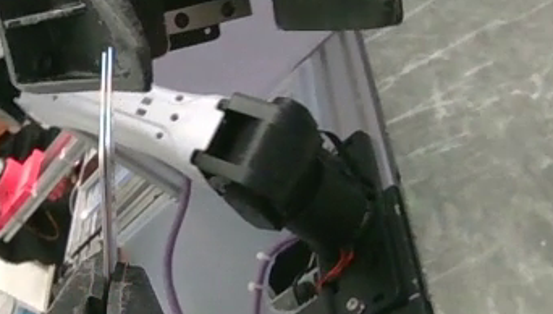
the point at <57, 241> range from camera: 1.540 m
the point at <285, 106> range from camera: 0.525 m
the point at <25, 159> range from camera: 1.536 m
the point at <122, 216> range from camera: 1.044 m
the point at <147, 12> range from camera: 0.255 m
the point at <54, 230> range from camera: 1.529 m
